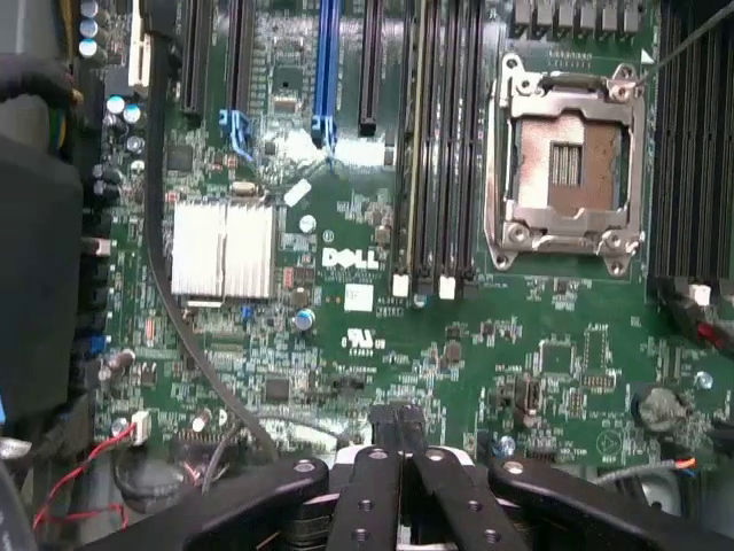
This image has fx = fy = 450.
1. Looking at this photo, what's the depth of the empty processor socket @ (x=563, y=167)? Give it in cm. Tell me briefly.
Around 21.3 cm.
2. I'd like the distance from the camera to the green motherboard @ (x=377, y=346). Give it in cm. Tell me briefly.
21.3 cm from the camera.
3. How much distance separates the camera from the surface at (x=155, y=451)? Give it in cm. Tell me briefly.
Approximately 21.2 cm.
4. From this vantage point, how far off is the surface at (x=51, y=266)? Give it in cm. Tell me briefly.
Around 16.8 cm.
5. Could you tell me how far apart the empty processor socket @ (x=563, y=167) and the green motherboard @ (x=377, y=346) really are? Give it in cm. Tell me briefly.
Roughly 12.2 cm.
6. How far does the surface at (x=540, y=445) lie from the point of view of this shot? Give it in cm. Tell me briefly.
Roughly 21.5 cm from the viewpoint.
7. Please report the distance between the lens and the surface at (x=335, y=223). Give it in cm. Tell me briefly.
Approximately 21.2 cm.
